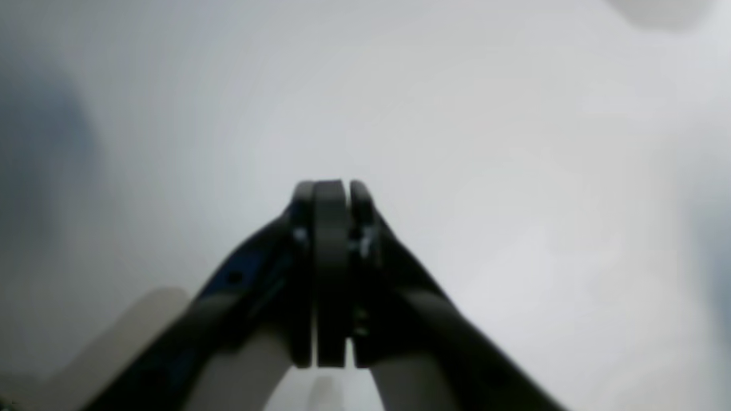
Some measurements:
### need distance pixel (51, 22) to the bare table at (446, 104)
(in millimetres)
around 265 millimetres

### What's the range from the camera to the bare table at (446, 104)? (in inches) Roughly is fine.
around 11 inches

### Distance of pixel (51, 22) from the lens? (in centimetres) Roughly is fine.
around 28 centimetres

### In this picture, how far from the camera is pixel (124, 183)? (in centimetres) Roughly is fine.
around 25 centimetres

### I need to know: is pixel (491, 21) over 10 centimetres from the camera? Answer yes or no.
yes

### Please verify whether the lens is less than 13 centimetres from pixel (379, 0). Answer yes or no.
no

